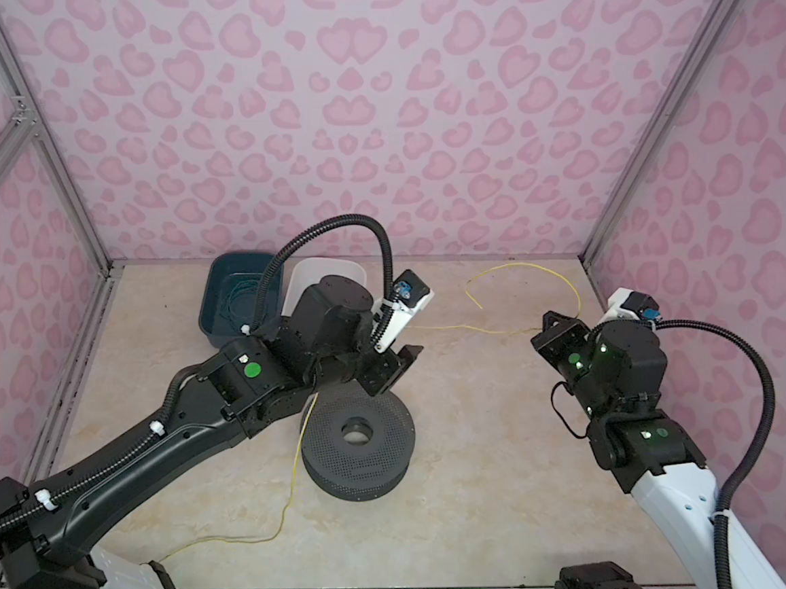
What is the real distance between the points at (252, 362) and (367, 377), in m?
0.175
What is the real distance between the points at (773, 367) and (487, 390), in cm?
43.6
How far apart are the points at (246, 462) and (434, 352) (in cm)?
44.0
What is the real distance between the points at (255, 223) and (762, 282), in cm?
94.5
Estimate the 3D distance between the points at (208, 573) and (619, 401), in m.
0.643
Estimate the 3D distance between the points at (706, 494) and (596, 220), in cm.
83.8
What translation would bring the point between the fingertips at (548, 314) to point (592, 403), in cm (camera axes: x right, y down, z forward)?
-2.4, 10.2, -16.8
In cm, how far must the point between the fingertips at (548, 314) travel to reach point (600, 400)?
20.1
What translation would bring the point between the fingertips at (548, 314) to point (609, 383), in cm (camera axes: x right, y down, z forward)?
-1.8, 7.4, -19.2
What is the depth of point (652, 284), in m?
1.053
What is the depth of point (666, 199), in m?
1.005
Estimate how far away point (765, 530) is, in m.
0.795
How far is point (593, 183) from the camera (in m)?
1.111
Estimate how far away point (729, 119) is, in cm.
84.9
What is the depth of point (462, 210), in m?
1.166
